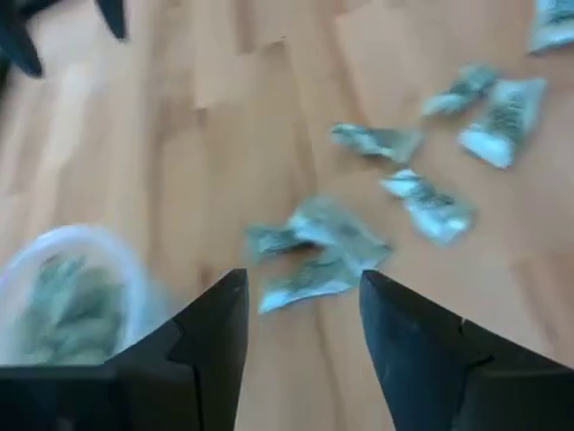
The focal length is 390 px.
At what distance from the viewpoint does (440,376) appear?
0.066 metres

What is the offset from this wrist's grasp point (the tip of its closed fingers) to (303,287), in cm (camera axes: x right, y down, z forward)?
(0.4, 2.1, 10.8)

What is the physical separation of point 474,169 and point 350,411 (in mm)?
148

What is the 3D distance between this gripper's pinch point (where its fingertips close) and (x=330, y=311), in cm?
11.3

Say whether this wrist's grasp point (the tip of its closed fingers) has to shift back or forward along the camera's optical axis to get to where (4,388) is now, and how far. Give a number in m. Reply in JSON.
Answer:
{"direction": "back", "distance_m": 0.076}

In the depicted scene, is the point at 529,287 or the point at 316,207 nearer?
the point at 529,287

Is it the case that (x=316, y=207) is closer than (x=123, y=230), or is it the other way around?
(x=316, y=207)

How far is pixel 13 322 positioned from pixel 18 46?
13.4 centimetres

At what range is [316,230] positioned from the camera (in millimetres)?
222

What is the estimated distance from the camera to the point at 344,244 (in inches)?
8.61

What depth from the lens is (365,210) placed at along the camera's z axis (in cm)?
23.7

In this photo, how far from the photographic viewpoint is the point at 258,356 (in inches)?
8.57

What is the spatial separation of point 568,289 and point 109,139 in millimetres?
357

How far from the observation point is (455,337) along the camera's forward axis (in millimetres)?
68

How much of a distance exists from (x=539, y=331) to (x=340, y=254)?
0.326 ft

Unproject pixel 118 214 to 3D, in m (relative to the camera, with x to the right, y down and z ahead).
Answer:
(-0.135, -0.001, 0.304)

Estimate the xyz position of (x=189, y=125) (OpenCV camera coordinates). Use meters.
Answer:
(-0.083, -0.076, 0.324)

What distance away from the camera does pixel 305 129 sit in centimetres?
28.0

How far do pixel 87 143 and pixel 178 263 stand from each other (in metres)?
0.183

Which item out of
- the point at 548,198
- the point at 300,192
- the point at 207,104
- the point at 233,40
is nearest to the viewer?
the point at 548,198

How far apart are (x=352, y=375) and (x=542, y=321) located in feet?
0.303

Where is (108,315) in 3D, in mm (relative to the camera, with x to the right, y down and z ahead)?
(-89, 50, 188)

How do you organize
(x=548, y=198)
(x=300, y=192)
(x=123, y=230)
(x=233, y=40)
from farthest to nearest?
(x=233, y=40), (x=123, y=230), (x=300, y=192), (x=548, y=198)

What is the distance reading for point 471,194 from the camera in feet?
0.721

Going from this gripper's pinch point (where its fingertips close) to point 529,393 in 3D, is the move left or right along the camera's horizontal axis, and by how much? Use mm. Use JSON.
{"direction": "right", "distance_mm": 24}

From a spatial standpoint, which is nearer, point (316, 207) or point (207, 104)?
point (316, 207)

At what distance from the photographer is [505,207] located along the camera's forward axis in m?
0.211
